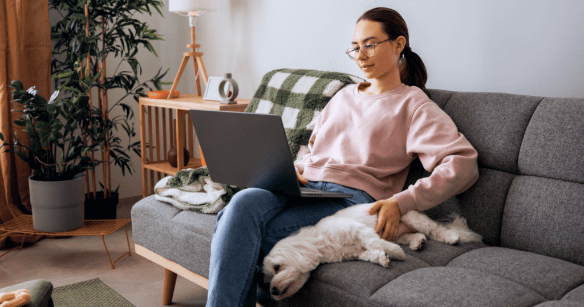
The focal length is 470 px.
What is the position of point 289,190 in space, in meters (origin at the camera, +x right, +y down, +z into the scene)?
(-0.01, 0.11, 1.35)

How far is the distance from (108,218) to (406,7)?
7.36 ft

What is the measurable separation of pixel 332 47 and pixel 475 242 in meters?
1.36

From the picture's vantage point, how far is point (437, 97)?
168 centimetres

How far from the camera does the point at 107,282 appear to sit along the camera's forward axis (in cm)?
218

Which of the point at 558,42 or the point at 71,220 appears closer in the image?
the point at 558,42

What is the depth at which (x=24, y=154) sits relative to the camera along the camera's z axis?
7.84ft

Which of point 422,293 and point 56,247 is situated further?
point 56,247

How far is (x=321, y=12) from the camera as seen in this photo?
247 centimetres

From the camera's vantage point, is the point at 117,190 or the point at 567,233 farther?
the point at 117,190

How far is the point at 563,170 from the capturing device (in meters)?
1.33

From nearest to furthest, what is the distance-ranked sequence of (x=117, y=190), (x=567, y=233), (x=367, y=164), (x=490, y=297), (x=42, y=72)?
1. (x=490, y=297)
2. (x=567, y=233)
3. (x=367, y=164)
4. (x=42, y=72)
5. (x=117, y=190)

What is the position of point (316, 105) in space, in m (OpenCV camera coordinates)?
(0.10, -0.20, 1.94)

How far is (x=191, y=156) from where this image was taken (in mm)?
3424

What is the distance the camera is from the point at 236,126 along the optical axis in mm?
1309

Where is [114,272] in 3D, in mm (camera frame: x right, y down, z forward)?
(-879, 588, 2307)

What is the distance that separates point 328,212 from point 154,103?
1.73m

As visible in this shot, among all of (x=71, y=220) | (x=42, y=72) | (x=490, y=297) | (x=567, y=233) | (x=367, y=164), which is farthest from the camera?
(x=42, y=72)

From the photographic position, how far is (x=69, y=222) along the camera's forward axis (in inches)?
92.9

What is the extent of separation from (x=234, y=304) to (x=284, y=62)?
1782 millimetres

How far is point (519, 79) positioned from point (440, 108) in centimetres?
40

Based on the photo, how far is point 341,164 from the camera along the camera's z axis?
1.55m

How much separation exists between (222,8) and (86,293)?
1.96 metres
